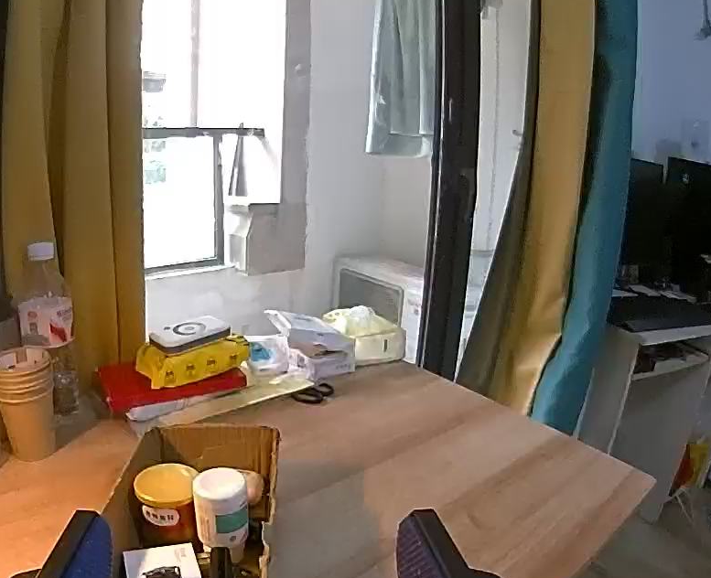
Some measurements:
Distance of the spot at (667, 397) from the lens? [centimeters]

About 149 centimeters

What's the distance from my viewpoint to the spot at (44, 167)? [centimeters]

About 58 centimeters

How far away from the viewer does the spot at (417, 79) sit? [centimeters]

About 202 centimeters

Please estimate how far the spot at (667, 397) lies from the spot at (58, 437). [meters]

About 1.59 meters

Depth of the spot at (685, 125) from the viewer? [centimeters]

About 179 centimeters

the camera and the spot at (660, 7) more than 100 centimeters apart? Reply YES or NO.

YES

